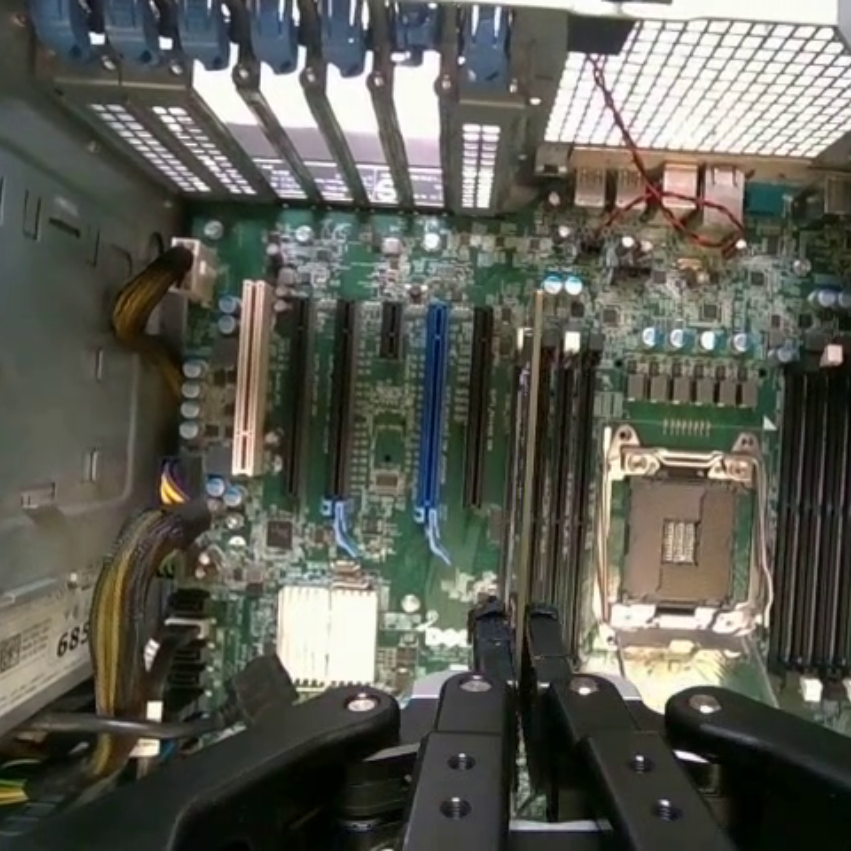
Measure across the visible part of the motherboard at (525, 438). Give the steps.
True size ≈ 27.0 cm
Opposite edges: (180, 429), (781, 446)
Size in the image = √((781 - 180)² + (446 - 429)²) = 601 px
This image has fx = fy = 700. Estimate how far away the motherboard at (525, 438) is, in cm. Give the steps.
Distance = focal length × true size / size in the image = 700 × 27.0 / 601 = 31.4 cm
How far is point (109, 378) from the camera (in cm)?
26.8
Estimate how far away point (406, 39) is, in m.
0.20
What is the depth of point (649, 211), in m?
0.30
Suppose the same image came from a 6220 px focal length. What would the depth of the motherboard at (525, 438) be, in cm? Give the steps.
Distance = focal length × true size / size in the image = 6220 × 27.0 / 601 = 279.4 cm
